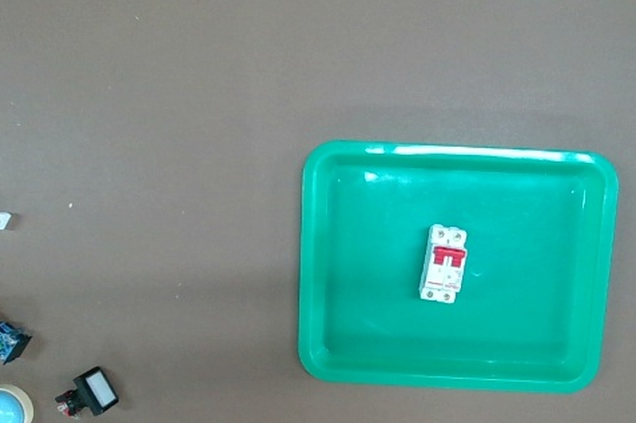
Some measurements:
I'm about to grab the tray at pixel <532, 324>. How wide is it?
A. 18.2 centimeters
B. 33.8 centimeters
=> B
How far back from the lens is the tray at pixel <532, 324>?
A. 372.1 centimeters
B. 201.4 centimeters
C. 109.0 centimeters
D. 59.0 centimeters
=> D
